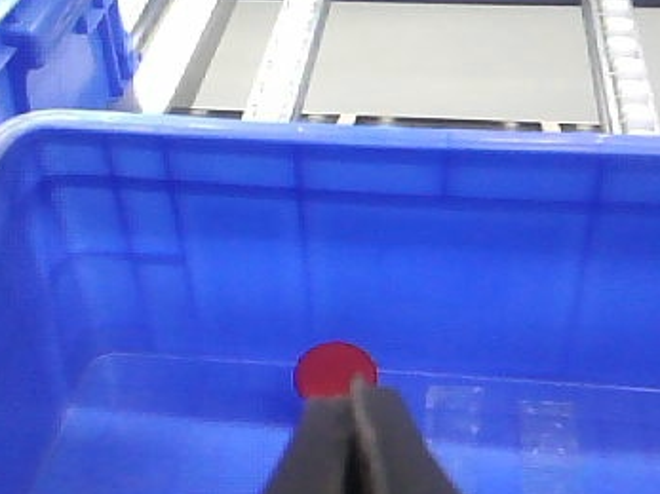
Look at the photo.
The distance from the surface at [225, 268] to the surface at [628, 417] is 23 cm.
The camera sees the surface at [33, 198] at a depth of 46 cm.
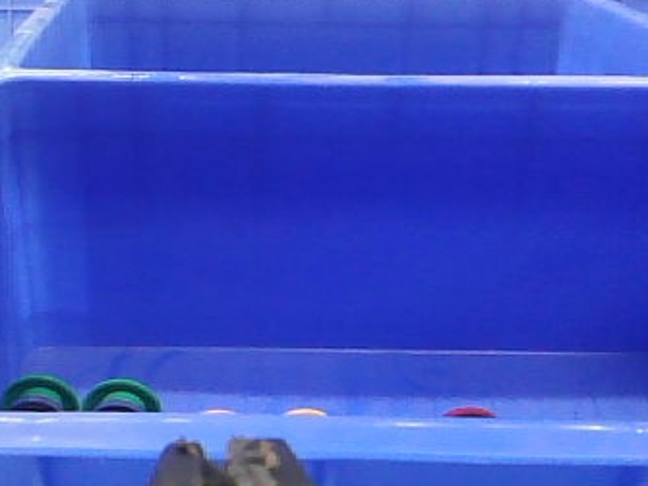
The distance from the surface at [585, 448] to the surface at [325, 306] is 33 cm.
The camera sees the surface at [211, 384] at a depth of 51 cm.
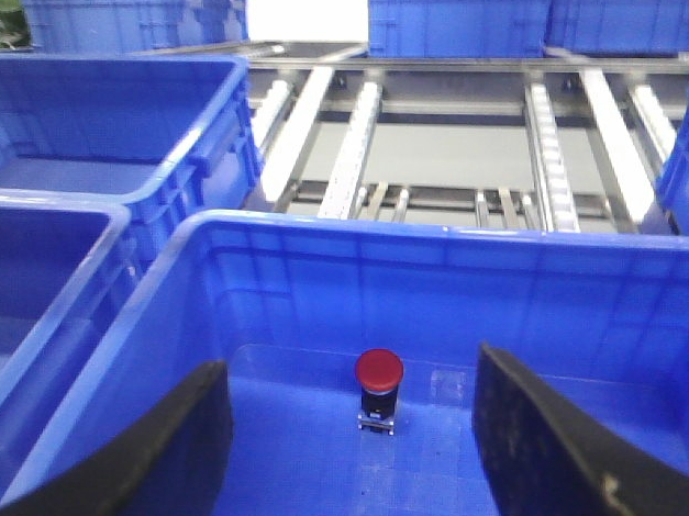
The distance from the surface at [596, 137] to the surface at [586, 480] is 89 cm.
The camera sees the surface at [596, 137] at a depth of 86 cm.
